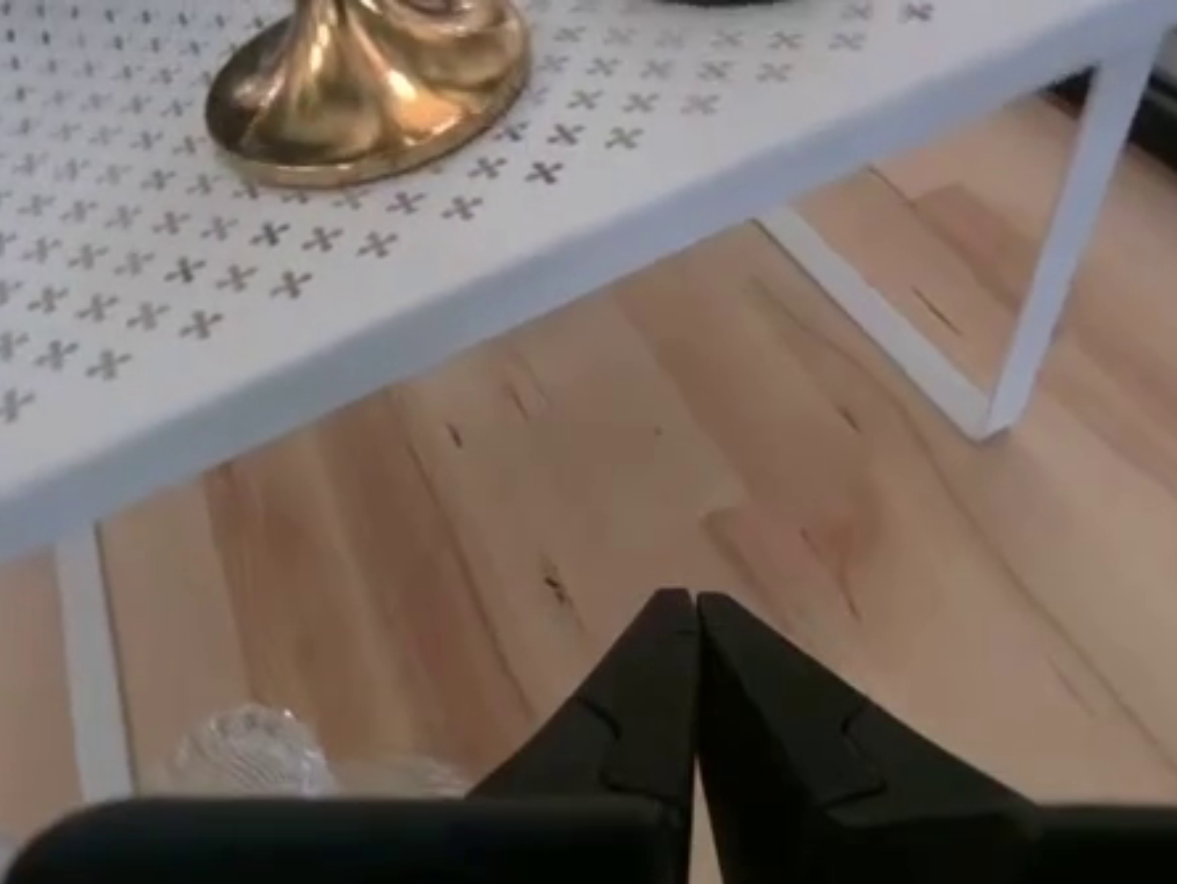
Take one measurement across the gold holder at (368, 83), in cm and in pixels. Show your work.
Real size ≈ 6.1 cm
Edges: (209, 93), (518, 93)
Size in pixels = 518 - 209 = 309 px
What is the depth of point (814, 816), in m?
0.060
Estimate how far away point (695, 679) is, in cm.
7.8
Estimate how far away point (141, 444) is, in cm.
13.0
